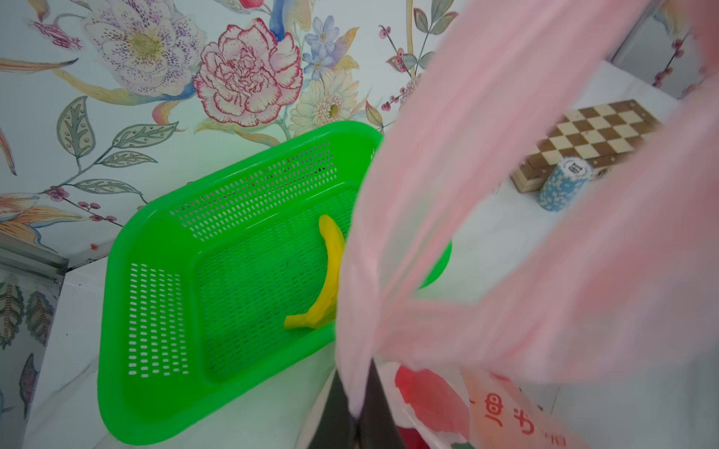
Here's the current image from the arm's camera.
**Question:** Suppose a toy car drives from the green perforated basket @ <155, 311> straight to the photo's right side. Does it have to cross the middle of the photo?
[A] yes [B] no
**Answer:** A

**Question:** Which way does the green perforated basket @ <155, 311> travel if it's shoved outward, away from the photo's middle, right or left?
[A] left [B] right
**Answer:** A

